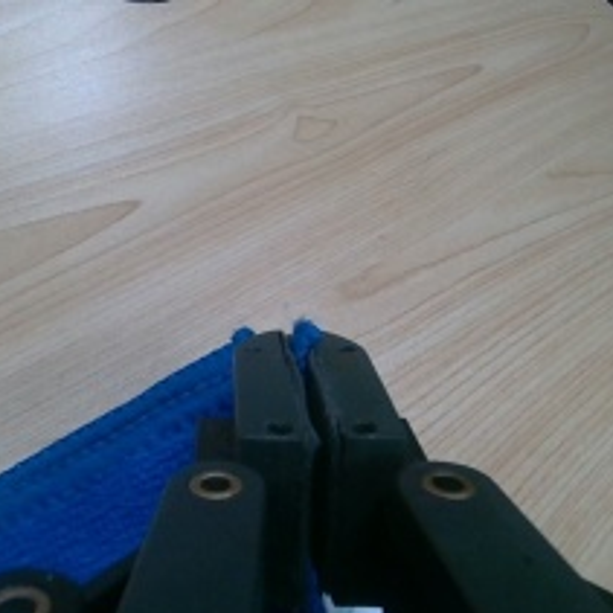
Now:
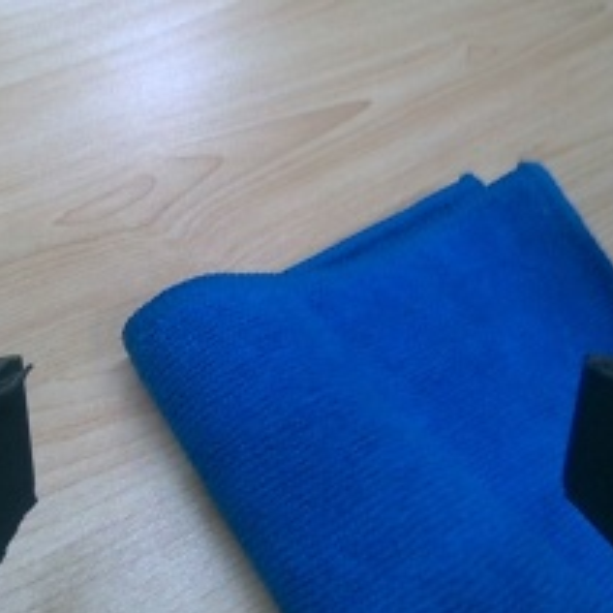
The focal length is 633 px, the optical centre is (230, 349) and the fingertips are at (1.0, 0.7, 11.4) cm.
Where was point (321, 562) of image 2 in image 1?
out of view
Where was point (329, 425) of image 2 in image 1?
out of view
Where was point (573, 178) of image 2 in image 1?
[410, 321]
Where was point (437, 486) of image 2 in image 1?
out of view
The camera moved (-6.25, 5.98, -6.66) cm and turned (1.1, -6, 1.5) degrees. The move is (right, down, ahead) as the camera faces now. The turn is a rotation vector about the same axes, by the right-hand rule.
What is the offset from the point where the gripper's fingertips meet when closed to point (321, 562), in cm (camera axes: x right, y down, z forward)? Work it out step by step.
Same point in image 1: out of view, so can't triangulate
Depth by eye ≈ 13.2 cm
Right of the camera = (x - centre x) · depth / focal length = (321 - 230) · 13.2 / 633 = 1.9 cm
Down from the camera = (y - centre y) · depth / focal length = (562 - 349) · 13.2 / 633 = 4.4 cm
From the fingertips = (right, down, depth) - fingertips = (1.9, 4.4, 13.2) - (1.0, 0.7, 11.4) = (0.9, 3.7, 1.8) cm
Is that point where the fingertips would close? no
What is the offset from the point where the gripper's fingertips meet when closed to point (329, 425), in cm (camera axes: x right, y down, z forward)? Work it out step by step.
Same point in image 1: out of view, so can't triangulate
Depth by eye ≈ 14.2 cm
Right of the camera = (x - centre x) · depth / focal length = (329 - 230) · 14.2 / 633 = 2.2 cm
Down from the camera = (y - centre y) · depth / focal length = (425 - 349) · 14.2 / 633 = 1.7 cm
From the fingertips = (right, down, depth) - fingertips = (2.2, 1.7, 14.2) - (1.0, 0.7, 11.4) = (1.2, 1.0, 2.8) cm
Is that point where the fingertips would close? no
